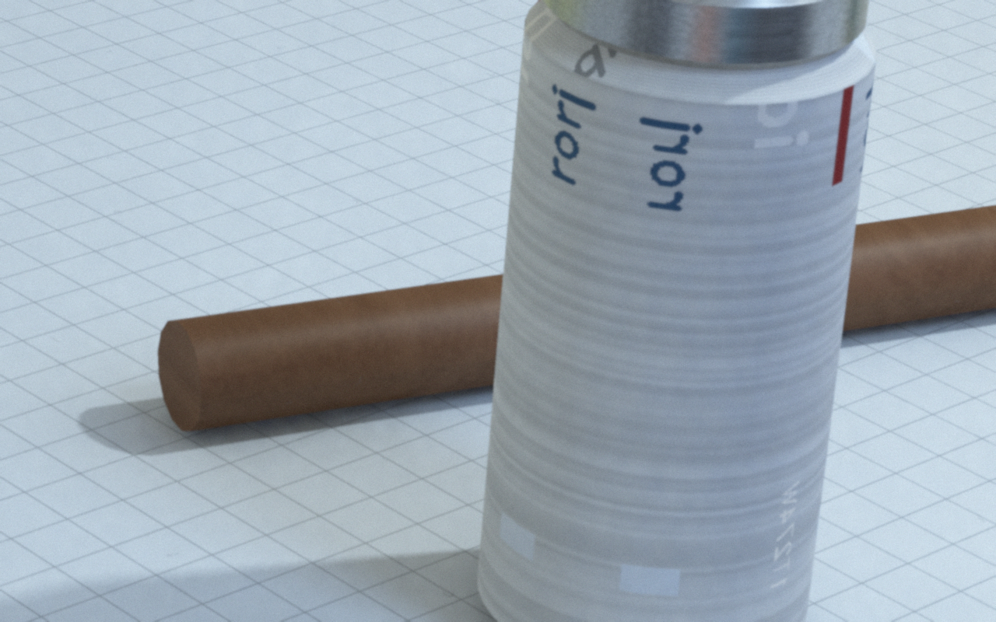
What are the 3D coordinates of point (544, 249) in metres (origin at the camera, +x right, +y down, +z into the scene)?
(0.009, -0.012, 0.762)

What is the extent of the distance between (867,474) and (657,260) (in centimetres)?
15.3

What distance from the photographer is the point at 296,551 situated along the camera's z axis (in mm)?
833

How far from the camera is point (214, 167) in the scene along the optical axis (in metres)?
1.01

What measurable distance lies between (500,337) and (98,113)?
10.97 inches

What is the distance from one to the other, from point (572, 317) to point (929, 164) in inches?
12.17

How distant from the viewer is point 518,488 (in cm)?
78.5

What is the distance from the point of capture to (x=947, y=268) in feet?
3.10

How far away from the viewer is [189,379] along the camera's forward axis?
0.87 metres

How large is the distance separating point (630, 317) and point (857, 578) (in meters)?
0.11

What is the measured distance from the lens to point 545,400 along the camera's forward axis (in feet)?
2.53

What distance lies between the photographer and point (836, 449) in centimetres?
89.6

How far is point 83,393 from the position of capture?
0.89 meters

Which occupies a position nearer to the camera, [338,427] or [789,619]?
[789,619]

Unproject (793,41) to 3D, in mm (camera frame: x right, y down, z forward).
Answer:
(54, -50, 737)

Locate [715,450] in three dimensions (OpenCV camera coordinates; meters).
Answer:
(0.042, 0.027, 0.766)

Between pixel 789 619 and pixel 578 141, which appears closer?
pixel 578 141

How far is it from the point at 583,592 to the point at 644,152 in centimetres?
9.5

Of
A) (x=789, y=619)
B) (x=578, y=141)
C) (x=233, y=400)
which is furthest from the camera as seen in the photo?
(x=233, y=400)

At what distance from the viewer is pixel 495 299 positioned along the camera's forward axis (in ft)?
2.94

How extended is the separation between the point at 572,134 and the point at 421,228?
0.24 m

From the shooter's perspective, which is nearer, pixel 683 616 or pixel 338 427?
pixel 683 616

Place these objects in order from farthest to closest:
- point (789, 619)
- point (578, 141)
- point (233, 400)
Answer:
point (233, 400)
point (789, 619)
point (578, 141)
